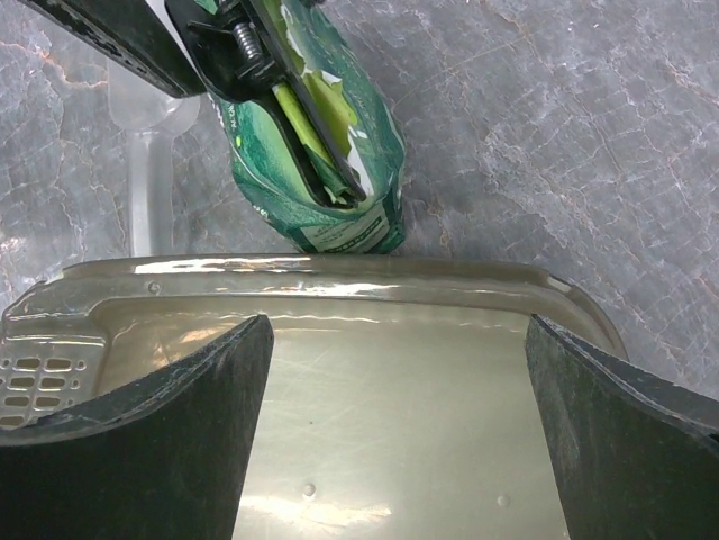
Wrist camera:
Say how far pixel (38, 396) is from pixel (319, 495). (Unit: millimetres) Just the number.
164
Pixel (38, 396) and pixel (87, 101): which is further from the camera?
pixel (87, 101)
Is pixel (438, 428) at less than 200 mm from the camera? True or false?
False.
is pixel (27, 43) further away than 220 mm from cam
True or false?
True.
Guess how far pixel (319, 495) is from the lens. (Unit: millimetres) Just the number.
300
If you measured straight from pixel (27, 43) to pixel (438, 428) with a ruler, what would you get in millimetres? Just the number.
457
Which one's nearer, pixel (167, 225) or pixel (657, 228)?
pixel (657, 228)
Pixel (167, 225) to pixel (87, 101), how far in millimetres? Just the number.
145
